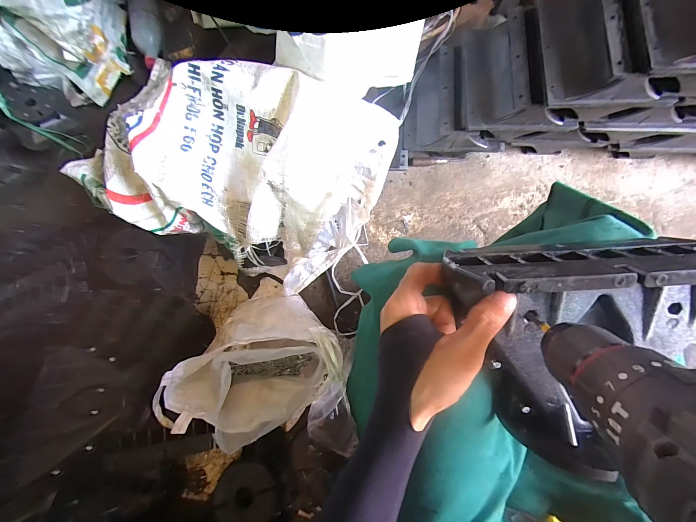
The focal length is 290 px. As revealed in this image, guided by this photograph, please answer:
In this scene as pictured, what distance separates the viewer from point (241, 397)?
58.9cm

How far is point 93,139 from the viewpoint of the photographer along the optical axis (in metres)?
0.875

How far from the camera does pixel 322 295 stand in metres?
0.737

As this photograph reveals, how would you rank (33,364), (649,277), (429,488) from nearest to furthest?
1. (649,277)
2. (429,488)
3. (33,364)

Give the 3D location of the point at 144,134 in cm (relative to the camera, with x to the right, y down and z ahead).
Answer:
(-38.1, -23.6, 54.6)

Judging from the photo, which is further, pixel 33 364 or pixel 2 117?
pixel 2 117

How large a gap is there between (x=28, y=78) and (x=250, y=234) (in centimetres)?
78.7

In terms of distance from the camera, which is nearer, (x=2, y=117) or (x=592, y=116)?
(x=592, y=116)

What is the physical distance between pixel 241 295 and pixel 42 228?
0.541 metres

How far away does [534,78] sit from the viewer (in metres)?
0.567

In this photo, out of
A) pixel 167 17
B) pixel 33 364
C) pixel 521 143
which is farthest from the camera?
pixel 167 17

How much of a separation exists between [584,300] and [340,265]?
1.874 ft

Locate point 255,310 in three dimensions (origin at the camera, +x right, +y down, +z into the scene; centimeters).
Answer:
(-20.7, 11.1, 65.3)

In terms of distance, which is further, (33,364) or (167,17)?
(167,17)

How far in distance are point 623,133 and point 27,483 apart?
129.6 cm

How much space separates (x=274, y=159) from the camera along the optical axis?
1.772 feet

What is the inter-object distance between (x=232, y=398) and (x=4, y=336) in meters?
0.480

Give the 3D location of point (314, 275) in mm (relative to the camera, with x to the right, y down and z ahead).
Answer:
(-84, 38, 744)

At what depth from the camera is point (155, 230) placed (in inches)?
24.47

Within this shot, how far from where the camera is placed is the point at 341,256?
2.439ft

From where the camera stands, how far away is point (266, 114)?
58.0 centimetres

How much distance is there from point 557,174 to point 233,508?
3.426ft

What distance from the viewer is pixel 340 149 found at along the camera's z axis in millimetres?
589
